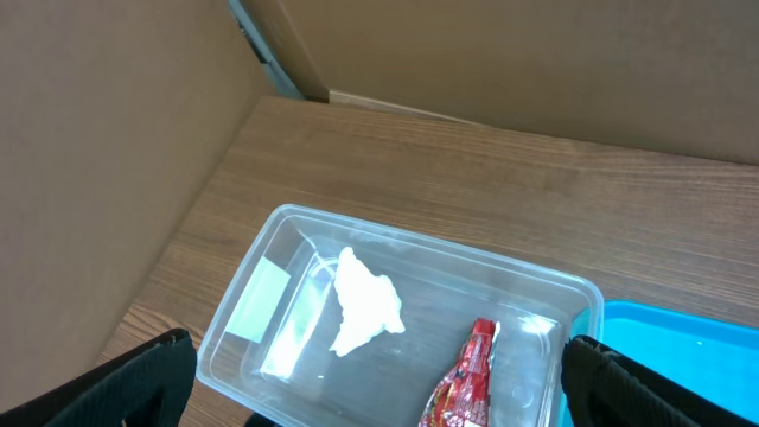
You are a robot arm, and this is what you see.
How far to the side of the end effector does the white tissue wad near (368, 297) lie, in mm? Left by 12 mm.
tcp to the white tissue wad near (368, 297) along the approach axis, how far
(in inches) About 9.7 in.
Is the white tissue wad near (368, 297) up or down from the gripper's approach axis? Down.
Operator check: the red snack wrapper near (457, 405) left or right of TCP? Right.
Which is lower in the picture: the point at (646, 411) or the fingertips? The point at (646, 411).
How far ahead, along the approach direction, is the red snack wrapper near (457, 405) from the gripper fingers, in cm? About 16.4 cm.
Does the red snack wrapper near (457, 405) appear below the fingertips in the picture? Yes.
